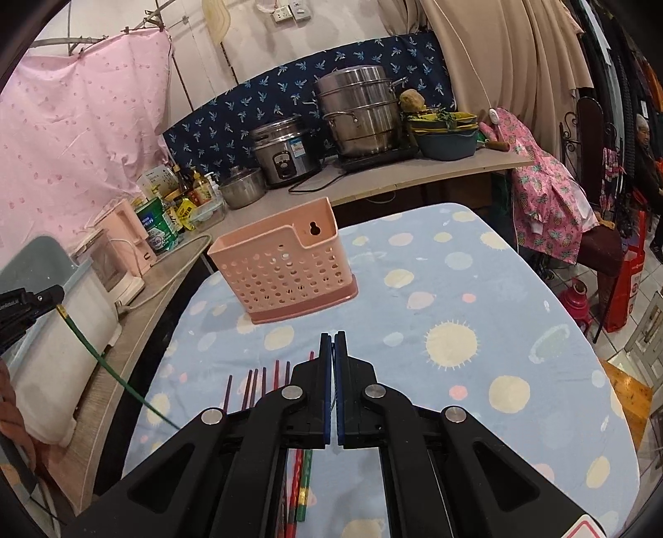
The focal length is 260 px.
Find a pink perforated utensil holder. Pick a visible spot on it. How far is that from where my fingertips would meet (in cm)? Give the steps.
Where the fingertips would meet: pixel (335, 348), depth ≈ 12.9 cm
Pink perforated utensil holder: pixel (286, 269), depth ≈ 35.5 cm
Forward = object depth - fingertip depth = 35.5 - 12.9 = 22.6 cm
Right of the fingertips ≈ -6.6 cm
Down from the fingertips ≈ -4.8 cm
Total distance = sqrt(forward^2 + right^2 + down^2) = sqrt(22.6^2 + (-6.6)^2 + (-4.8)^2) = 24.0 cm
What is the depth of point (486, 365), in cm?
23.3
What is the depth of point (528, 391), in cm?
18.8
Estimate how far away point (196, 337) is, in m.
0.437
